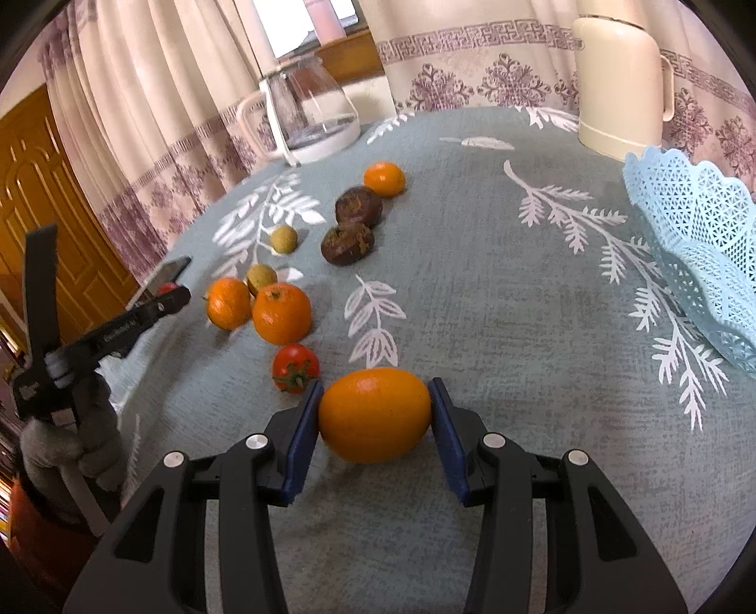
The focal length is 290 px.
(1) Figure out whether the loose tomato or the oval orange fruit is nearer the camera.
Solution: oval orange fruit
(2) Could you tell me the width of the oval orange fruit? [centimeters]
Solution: 4.2
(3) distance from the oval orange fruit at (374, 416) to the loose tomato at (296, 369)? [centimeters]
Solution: 6.1
